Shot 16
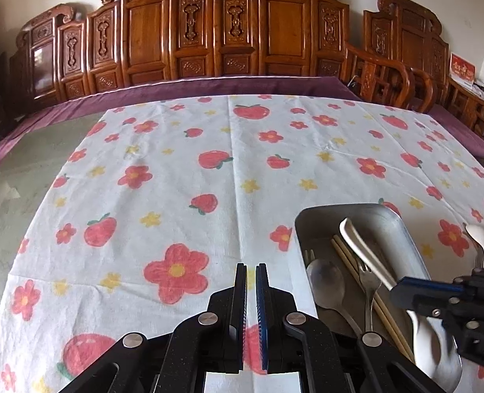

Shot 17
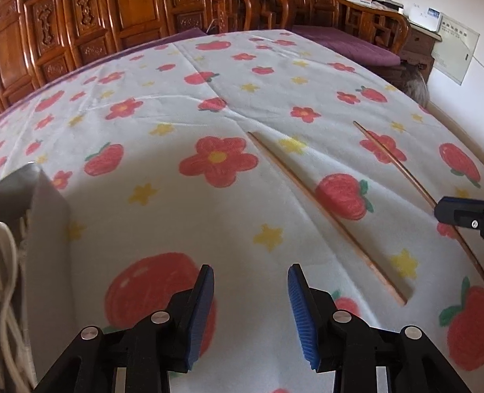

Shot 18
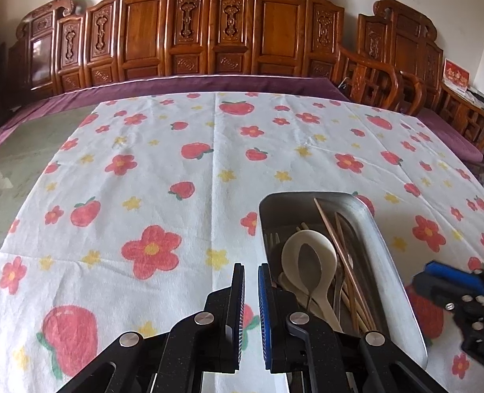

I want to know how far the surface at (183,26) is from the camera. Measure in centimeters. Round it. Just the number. 98
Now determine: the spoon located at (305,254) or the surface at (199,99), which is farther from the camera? surface at (199,99)
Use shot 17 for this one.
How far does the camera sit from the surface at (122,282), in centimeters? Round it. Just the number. 15
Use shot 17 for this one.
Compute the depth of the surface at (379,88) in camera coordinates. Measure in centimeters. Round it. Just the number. 34
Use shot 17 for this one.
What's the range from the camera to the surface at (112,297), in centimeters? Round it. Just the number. 14
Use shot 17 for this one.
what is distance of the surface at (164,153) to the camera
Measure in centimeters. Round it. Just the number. 23
